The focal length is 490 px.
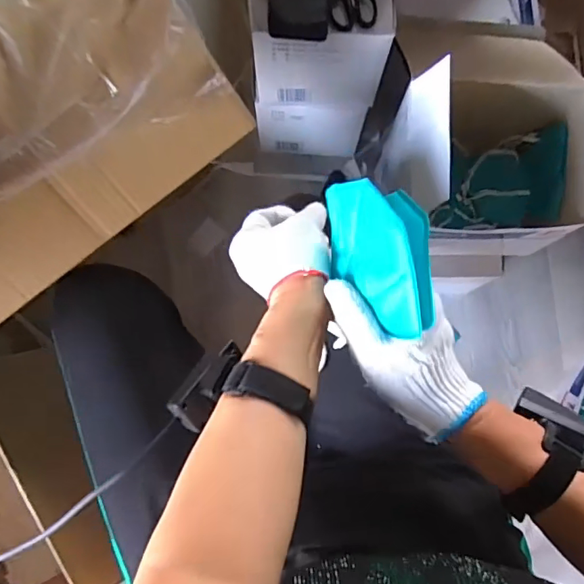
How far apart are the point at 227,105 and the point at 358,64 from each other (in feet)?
1.074

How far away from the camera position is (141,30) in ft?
1.688

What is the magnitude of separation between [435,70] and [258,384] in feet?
1.706

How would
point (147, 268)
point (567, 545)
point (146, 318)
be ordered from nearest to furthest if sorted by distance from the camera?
point (567, 545) → point (146, 318) → point (147, 268)

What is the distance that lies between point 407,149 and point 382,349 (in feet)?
1.528

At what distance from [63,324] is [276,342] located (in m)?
0.287

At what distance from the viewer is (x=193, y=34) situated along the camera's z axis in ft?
1.731

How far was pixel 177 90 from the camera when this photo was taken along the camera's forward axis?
51.3 centimetres

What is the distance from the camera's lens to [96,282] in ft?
1.791

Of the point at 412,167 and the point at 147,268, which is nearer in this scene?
the point at 412,167

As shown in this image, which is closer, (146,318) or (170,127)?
(170,127)

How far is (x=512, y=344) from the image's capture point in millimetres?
1029

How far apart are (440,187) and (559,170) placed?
281 mm

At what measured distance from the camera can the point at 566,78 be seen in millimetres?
739

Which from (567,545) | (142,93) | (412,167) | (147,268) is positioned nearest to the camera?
(567,545)

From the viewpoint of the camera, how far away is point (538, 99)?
76.5cm

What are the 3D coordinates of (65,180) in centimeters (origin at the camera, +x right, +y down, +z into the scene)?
(-21.0, -9.7, 51.4)

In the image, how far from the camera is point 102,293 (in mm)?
548

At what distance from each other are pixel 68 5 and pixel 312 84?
0.418m

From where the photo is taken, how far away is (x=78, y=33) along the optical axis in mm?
498

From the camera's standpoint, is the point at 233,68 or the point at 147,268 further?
the point at 233,68

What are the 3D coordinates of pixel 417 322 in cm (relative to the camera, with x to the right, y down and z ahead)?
(8.3, 2.2, 31.2)

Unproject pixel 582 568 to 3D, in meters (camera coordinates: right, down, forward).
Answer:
(0.214, 0.203, 0.308)
